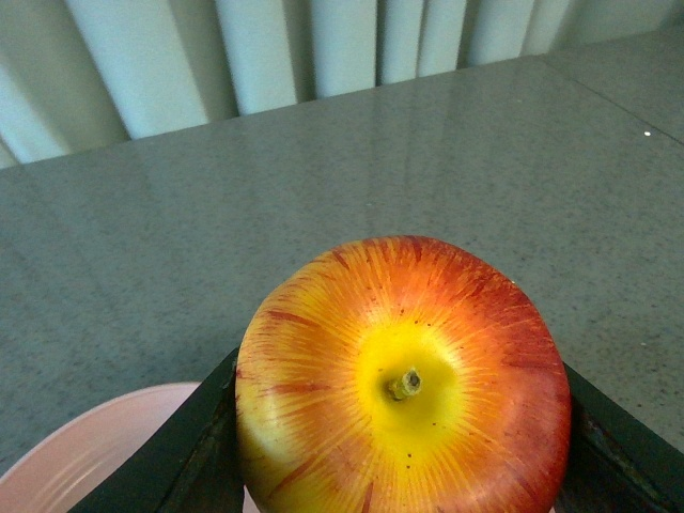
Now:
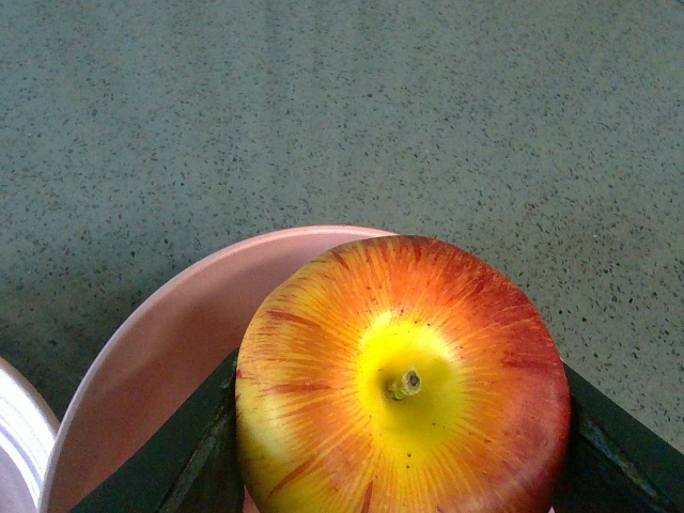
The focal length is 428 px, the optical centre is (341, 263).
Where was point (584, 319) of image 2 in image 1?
[639, 405]
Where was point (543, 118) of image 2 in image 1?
[596, 254]
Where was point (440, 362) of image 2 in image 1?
moved
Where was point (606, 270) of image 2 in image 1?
[654, 370]
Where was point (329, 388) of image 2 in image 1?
moved
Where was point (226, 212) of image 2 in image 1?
hidden
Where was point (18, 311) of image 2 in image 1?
hidden
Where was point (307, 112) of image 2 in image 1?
hidden
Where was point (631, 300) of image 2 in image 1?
[676, 393]
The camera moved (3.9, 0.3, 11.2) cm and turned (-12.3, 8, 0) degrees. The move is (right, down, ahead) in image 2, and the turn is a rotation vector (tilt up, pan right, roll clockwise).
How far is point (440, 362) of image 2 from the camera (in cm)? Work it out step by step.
Match in image 1: it moved, so can't triangulate
Estimated depth ~ 7.7 cm
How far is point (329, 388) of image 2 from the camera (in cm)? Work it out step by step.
Match in image 1: it moved, so can't triangulate
Estimated depth ~ 7.2 cm
